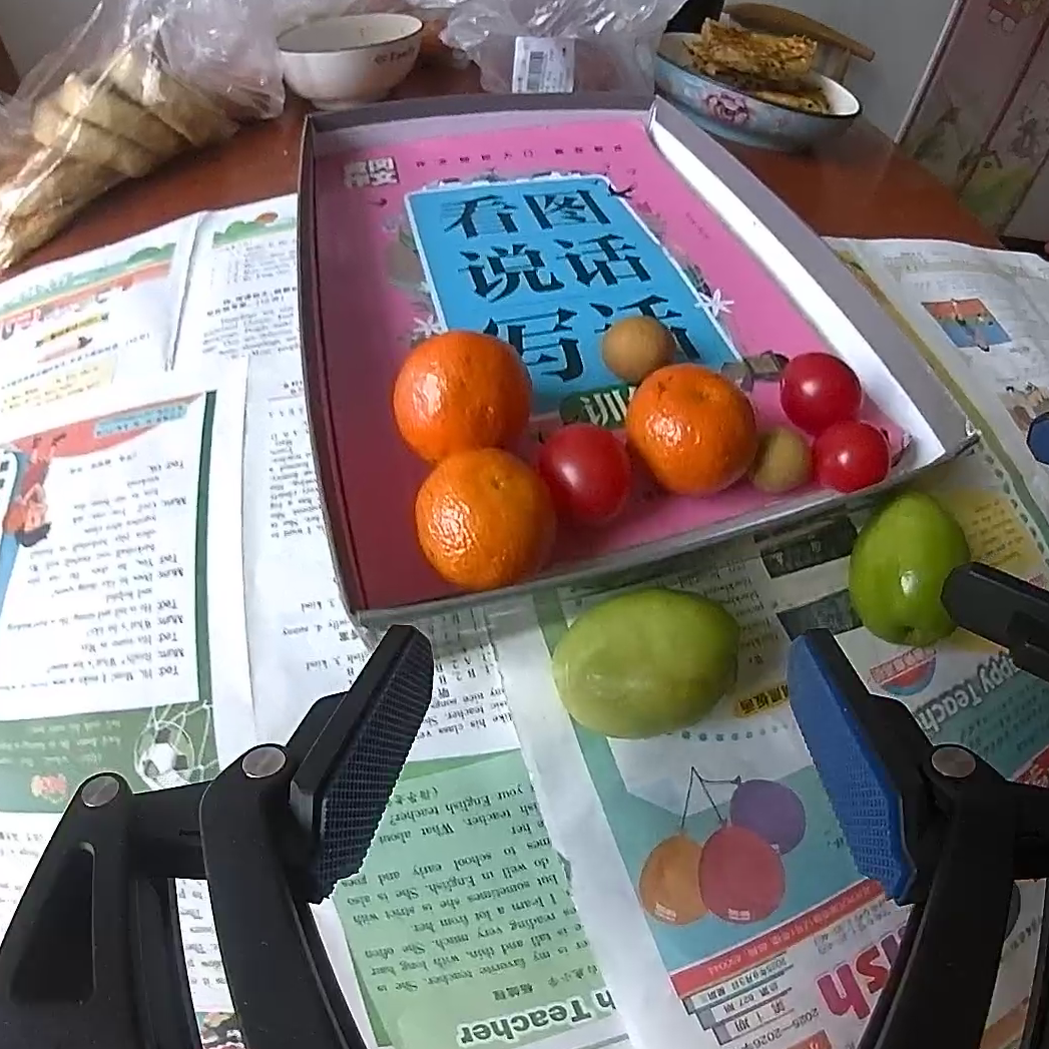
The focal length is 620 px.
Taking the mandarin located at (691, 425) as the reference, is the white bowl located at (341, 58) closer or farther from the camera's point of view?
farther
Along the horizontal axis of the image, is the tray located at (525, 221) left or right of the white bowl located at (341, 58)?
right
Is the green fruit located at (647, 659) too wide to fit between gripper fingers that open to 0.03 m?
yes
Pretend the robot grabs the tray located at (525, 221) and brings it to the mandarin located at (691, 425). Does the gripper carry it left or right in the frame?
right
